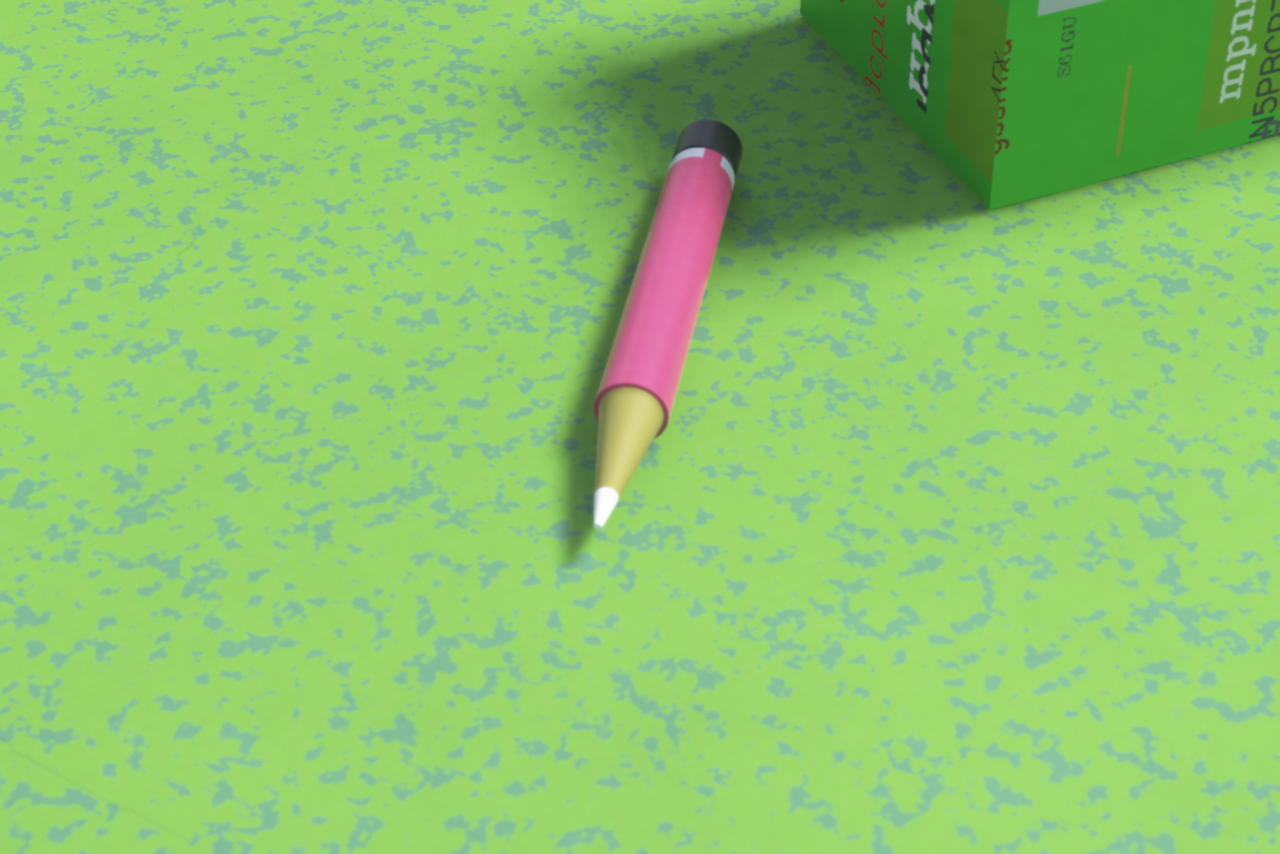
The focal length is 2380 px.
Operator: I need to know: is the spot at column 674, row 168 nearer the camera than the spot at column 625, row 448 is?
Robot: no
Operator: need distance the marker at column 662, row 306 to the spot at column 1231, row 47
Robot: around 114 mm
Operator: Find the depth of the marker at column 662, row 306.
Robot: around 365 mm
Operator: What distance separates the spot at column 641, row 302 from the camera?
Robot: around 366 mm
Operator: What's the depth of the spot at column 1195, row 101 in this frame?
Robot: around 407 mm
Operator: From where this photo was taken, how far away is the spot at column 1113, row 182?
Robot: around 410 mm
